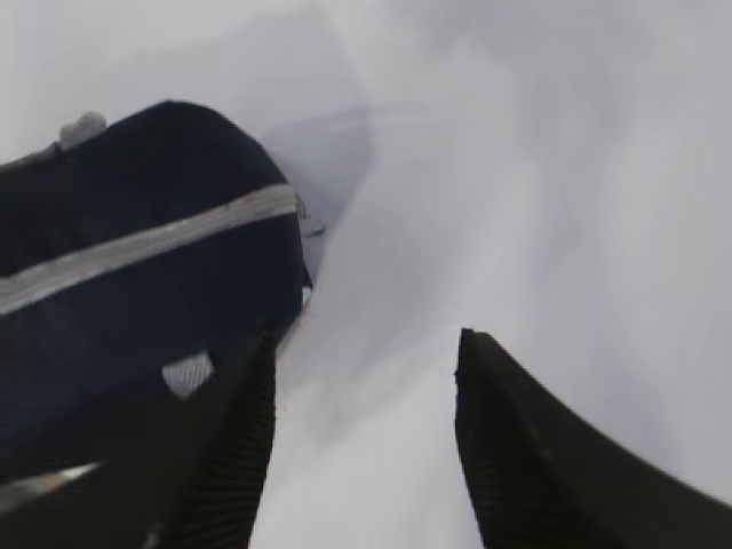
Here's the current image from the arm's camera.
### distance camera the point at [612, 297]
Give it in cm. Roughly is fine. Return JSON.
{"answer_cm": 41}

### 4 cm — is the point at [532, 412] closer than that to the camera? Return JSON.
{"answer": false}

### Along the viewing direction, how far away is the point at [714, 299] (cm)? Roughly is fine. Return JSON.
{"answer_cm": 40}

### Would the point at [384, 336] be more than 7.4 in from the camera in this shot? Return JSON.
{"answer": true}

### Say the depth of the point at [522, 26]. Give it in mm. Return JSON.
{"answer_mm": 454}

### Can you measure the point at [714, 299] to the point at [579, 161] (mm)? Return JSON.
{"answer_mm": 136}

